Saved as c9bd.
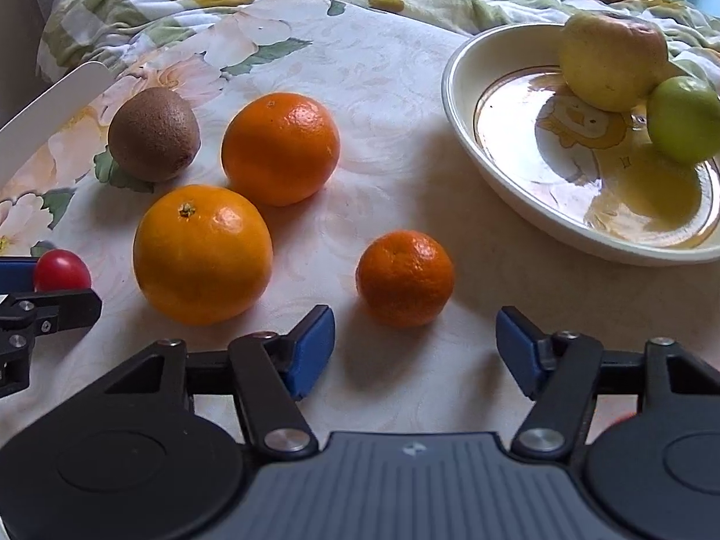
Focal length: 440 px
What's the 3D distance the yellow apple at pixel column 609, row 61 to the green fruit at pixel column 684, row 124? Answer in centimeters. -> 6
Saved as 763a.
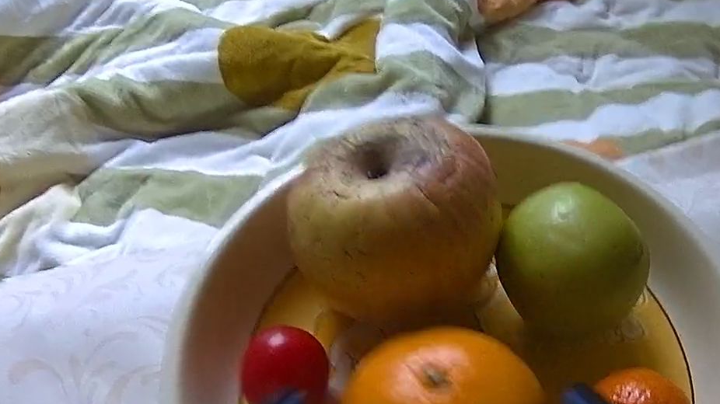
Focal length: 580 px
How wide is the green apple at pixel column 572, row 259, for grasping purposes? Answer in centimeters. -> 5
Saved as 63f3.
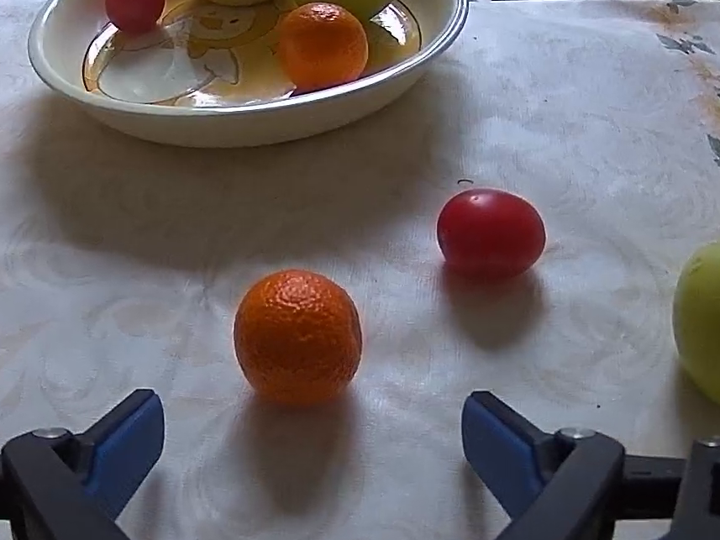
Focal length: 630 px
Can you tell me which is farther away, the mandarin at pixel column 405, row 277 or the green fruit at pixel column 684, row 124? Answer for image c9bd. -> green fruit
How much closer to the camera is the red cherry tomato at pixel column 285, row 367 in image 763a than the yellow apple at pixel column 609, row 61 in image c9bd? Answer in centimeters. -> 5
